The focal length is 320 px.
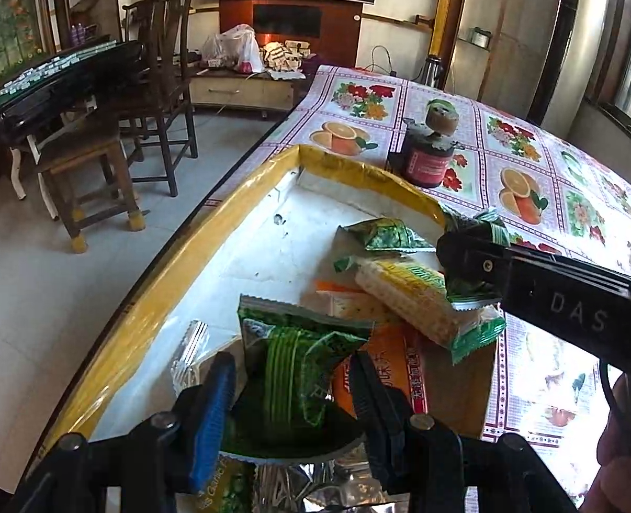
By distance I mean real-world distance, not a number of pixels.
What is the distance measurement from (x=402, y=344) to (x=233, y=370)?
114mm

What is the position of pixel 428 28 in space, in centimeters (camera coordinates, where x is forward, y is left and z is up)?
(167.9, -79.1, 154.9)

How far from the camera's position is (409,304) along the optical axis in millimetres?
175

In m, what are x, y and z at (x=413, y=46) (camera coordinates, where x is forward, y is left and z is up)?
(1.830, -0.703, 1.472)

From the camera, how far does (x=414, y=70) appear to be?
194.4 cm

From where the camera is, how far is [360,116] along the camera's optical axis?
0.44 m

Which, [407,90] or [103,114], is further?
[103,114]

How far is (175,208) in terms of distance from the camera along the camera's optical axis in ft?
4.57

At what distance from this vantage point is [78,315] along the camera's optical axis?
95.4 centimetres

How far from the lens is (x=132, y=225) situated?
1.27 metres

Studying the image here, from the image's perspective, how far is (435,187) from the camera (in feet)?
1.13

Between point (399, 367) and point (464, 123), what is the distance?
404 millimetres

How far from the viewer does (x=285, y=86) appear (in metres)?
1.85

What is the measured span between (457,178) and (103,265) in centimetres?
130.3

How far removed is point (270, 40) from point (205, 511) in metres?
2.57

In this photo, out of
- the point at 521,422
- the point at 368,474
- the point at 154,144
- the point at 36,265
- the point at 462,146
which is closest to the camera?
the point at 368,474

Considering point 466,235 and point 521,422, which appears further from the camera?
point 521,422

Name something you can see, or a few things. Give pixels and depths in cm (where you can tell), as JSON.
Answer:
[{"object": "yellow-green cracker pack", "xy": [409, 297], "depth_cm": 17.7}, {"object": "small green packet", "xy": [383, 237], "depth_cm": 21.7}, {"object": "orange packet", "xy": [388, 370]}, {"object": "green snack packet", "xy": [294, 370], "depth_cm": 9.6}]
